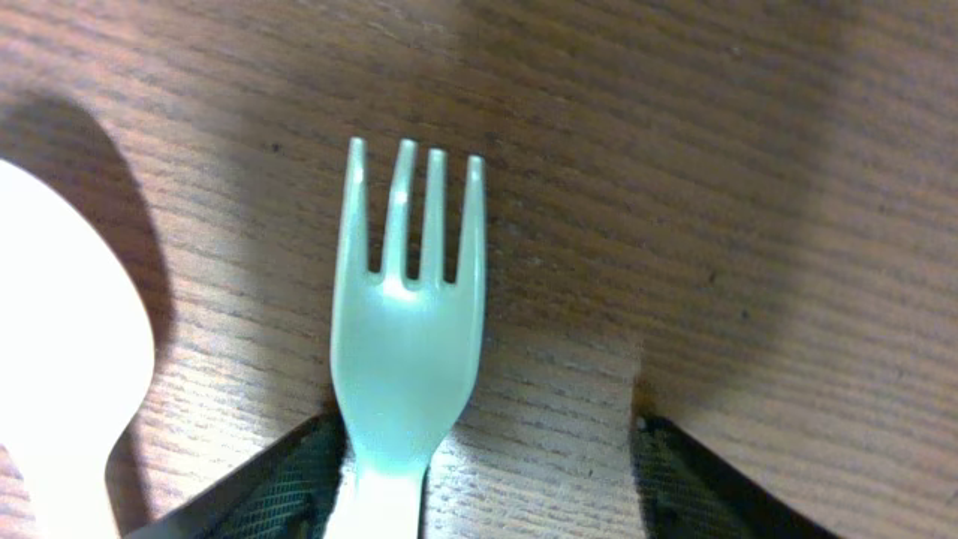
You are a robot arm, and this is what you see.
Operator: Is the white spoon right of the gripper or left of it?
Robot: Left
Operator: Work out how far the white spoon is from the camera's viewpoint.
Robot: 3.2 in
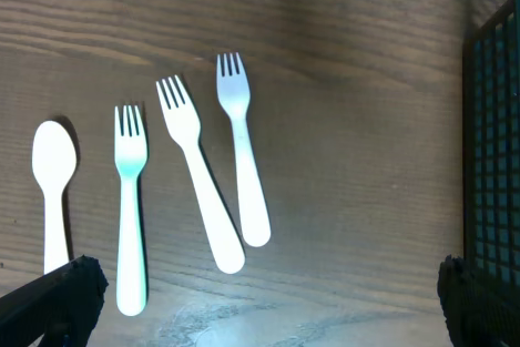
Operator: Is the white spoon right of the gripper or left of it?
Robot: Left
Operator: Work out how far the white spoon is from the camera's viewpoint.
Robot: 11.1 in
